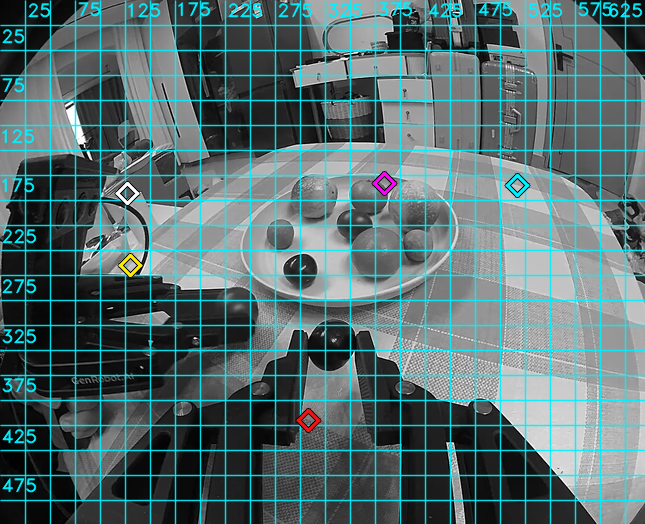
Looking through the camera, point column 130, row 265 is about 29.7 cm away.
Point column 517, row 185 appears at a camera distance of 28.7 cm.
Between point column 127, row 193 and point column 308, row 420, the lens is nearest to point column 308, row 420.
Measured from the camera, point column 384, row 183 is 29.0 cm away.
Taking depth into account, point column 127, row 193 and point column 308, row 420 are 123.2 cm apart.
